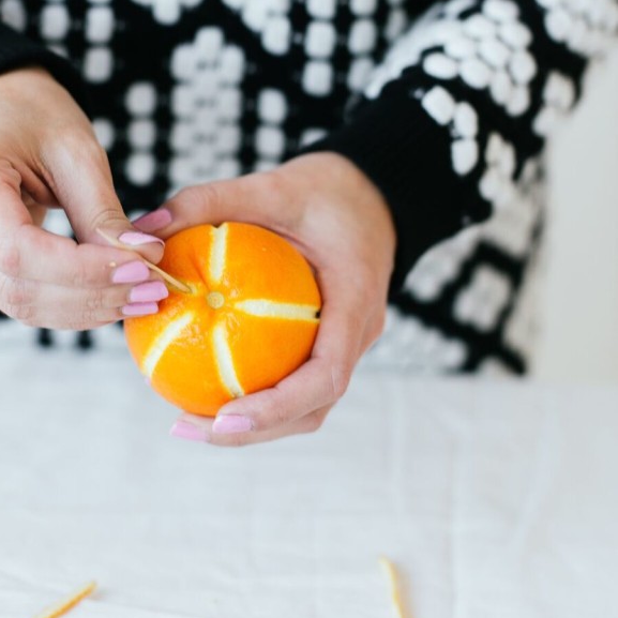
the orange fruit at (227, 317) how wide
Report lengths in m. approximately 0.077m
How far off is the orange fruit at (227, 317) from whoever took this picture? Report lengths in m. approximately 0.625m
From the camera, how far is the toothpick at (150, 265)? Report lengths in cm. approximately 59.9cm
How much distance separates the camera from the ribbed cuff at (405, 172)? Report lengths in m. approximately 0.684m
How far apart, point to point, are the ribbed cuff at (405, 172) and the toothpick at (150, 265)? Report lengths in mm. approximately 140mm
